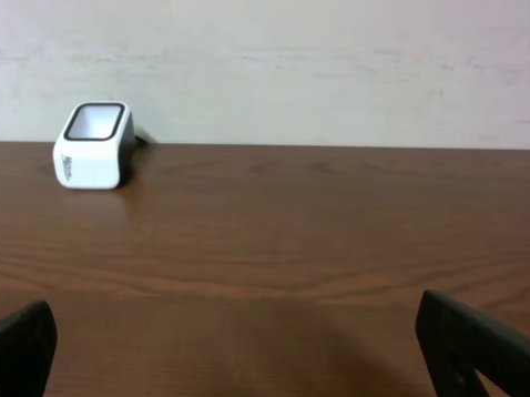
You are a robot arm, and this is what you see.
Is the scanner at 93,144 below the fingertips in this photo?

No

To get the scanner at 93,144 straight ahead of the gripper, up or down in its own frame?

Down

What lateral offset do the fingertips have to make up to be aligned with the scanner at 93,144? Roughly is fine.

Left: 18cm

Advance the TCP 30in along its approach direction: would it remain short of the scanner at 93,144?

No

